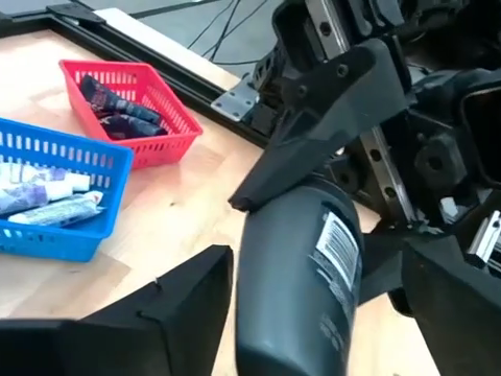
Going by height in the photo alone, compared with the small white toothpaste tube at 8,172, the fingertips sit lower.
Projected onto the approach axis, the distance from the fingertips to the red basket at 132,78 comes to 37.6 centimeters.
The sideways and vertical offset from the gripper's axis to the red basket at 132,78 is 21.5 centimeters to the left and 4.4 centimeters up.
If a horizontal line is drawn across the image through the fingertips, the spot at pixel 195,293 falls below it.
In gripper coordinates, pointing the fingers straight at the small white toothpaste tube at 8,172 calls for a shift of 26.1 centimeters to the left and 3.2 centimeters down.
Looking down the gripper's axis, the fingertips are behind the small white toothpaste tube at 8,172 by 19.4 centimeters.
